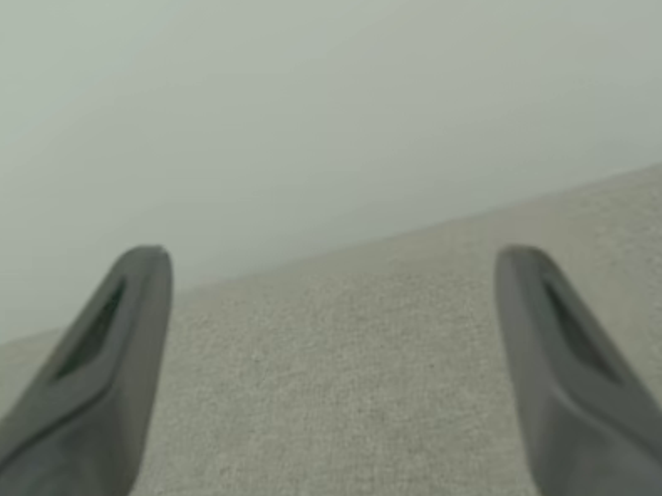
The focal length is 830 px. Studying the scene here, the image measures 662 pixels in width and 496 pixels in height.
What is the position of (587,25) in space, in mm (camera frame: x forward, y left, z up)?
(594, -187, 163)

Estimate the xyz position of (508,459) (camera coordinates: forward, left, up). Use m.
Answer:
(0.294, -0.063, -0.076)

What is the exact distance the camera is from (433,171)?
0.660 meters

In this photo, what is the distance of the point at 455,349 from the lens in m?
0.361

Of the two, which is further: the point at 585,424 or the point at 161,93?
the point at 161,93

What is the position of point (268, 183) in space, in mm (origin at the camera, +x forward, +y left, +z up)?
(680, 53, 55)

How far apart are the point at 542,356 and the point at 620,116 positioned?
0.584m

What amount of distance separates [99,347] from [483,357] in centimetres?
27.6

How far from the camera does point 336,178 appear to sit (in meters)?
0.671

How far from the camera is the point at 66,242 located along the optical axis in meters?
0.728

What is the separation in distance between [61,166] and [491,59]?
368 mm

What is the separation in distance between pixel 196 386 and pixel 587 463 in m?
0.346

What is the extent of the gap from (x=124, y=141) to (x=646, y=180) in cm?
41.5

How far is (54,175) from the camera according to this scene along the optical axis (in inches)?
27.39

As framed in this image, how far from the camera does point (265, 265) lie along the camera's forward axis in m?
0.716

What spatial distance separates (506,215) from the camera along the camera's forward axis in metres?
0.474

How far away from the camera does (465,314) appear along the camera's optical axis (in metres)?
0.386

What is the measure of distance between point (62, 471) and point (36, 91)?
2.100 feet

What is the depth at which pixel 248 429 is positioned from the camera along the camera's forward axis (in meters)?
0.361
